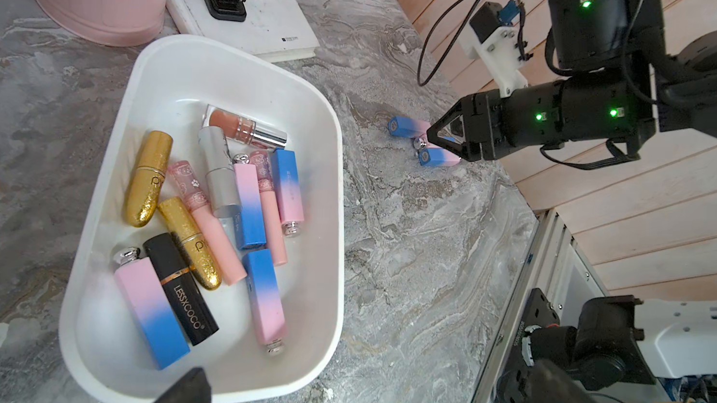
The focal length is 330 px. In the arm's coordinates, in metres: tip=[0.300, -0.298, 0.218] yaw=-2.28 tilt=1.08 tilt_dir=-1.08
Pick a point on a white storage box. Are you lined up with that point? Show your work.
White storage box: at (190, 70)
Spot straight below the gripper: (225, 378)
Error right in the image ≈ -0.076 m
Error up in the image ≈ 0.210 m
Image right, in the arm's axes = (cos(yaw), sin(yaw)) = (cos(-2.28), sin(-2.28)) = (-0.651, -0.759)
Image up, in the arm's axes = (-sin(yaw), cos(yaw)) = (0.759, -0.651)
Move = error right × image right + error up × image up = -0.076 × (-0.651, -0.759) + 0.210 × (0.759, -0.651) = (0.209, -0.079) m
Target = tip + move = (0.300, -0.298) + (0.209, -0.079) = (0.509, -0.377) m
Length of the move = √(0.209² + (-0.079)²) = 0.223 m
Lined up (within 0.02 m)? 0.223 ≥ 0.02, so no
